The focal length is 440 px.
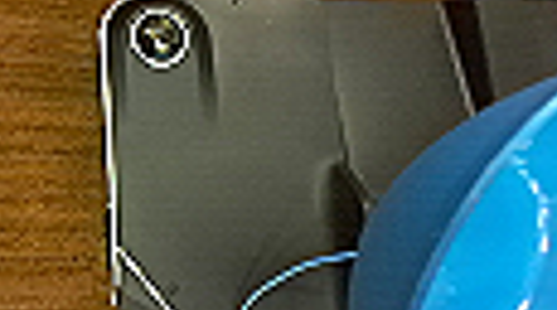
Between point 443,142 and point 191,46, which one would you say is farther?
point 191,46

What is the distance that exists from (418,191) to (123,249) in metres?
0.33

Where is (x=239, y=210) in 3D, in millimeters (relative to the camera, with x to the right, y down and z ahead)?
(-37, 53, 414)

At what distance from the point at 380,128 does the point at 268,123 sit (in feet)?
0.47

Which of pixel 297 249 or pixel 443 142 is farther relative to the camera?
pixel 297 249

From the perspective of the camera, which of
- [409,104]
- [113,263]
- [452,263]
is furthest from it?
[409,104]

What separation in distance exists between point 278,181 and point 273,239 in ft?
0.18

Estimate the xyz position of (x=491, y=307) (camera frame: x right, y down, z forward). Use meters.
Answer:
(0.084, 0.060, 0.173)

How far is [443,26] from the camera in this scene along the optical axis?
0.57 m

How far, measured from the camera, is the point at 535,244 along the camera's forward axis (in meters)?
0.18

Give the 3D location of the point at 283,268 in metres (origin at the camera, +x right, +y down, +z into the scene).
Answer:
(0.004, 0.107, 0.408)

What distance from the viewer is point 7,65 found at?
477mm

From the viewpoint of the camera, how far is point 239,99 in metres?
0.44

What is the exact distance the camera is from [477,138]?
112 millimetres

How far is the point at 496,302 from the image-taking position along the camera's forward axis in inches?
6.81

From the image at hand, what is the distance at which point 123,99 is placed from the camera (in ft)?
1.37

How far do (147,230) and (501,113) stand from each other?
34.3 centimetres

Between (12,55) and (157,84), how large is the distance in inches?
7.28

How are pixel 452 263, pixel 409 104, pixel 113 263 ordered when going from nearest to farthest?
pixel 452 263 → pixel 113 263 → pixel 409 104

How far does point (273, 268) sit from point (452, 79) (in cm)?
33.1

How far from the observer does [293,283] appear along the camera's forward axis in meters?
0.41

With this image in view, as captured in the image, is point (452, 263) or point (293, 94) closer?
point (452, 263)

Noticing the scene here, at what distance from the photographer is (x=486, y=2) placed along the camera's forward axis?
1.782 feet
